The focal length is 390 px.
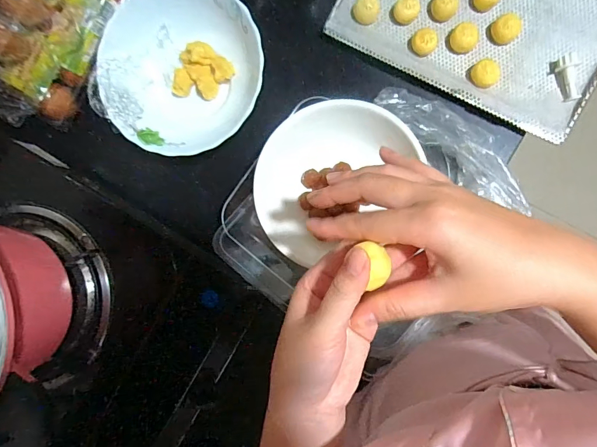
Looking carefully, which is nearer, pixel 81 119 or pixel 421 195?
pixel 421 195

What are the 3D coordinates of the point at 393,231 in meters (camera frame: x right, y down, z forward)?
(0.056, 0.005, 0.227)

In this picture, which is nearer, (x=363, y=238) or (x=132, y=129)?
(x=363, y=238)

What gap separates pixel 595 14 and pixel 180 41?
0.489 meters

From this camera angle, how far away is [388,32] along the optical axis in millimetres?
471

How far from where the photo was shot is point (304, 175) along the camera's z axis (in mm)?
448

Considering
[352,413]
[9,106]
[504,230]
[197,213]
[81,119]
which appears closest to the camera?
[504,230]

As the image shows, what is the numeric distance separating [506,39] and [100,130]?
1.684 feet

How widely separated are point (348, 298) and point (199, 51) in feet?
1.243

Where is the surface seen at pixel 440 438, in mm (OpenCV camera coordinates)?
(82, 124, 218)

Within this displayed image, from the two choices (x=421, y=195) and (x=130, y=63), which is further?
(x=130, y=63)

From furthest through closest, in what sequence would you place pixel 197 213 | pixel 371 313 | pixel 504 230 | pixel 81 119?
pixel 197 213 → pixel 81 119 → pixel 371 313 → pixel 504 230

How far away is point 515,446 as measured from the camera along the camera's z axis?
188 millimetres

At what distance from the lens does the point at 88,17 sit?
1.567ft

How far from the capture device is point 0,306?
0.309 metres

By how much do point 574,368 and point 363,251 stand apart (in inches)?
10.27

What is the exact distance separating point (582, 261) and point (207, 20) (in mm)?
466

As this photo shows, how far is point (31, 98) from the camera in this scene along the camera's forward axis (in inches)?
18.79

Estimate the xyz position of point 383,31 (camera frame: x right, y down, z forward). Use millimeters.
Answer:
(102, -229, 471)

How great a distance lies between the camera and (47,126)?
1.649 ft

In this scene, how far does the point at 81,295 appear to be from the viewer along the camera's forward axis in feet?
1.453

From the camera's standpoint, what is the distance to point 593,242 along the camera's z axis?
21.6 centimetres

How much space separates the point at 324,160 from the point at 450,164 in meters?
0.147
